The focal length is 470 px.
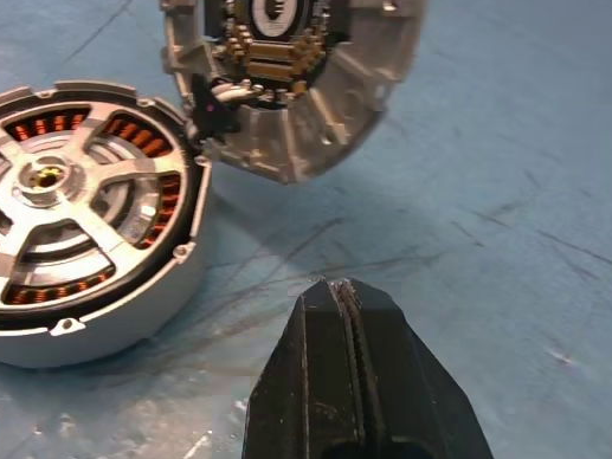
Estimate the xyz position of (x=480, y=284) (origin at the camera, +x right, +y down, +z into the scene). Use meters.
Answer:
(0.064, 0.020, 0.174)

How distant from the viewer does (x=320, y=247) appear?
178 mm

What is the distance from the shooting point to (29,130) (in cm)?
15.9

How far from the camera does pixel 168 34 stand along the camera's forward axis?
146 mm

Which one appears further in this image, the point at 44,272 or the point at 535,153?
the point at 535,153

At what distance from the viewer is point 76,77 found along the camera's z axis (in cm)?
22.2

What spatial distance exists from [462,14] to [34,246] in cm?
25.5

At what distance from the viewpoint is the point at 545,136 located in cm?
22.2

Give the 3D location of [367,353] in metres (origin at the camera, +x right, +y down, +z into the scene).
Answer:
(0.009, 0.019, 0.070)

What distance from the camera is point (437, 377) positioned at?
7.1 cm

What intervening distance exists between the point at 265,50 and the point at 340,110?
0.104 feet

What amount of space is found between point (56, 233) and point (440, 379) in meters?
0.119

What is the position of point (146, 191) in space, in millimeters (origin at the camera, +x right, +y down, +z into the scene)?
(-52, -12, 149)

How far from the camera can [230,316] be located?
16.0cm

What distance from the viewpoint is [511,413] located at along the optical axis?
149mm

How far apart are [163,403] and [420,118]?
0.543 ft

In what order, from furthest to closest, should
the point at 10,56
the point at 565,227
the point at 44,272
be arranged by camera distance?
1. the point at 10,56
2. the point at 565,227
3. the point at 44,272

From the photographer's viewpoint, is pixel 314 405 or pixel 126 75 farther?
pixel 126 75

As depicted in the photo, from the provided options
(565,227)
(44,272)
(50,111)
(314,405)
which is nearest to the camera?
(314,405)

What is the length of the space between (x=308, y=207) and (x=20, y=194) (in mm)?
101

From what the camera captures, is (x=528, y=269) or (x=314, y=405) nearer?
(x=314, y=405)

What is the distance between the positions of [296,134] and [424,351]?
0.263 ft

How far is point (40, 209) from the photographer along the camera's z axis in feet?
0.448
